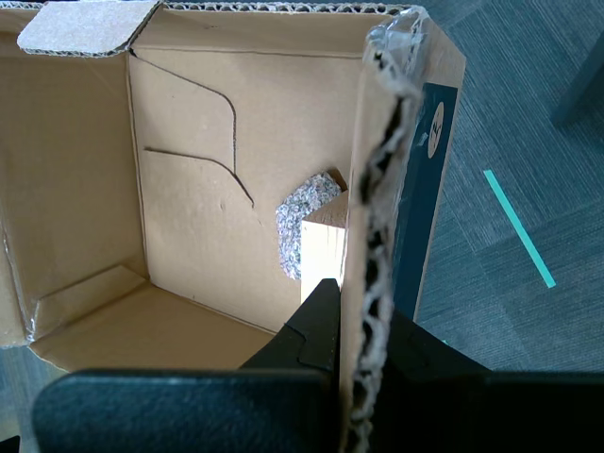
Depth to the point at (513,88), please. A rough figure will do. 23 centimeters
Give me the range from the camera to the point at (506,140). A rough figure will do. 23 centimeters
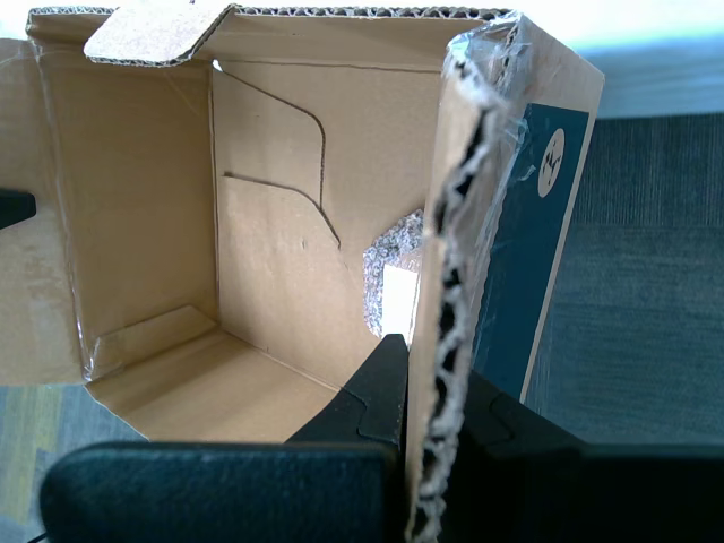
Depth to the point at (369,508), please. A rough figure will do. 4 centimeters
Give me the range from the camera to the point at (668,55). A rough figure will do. 21 centimeters
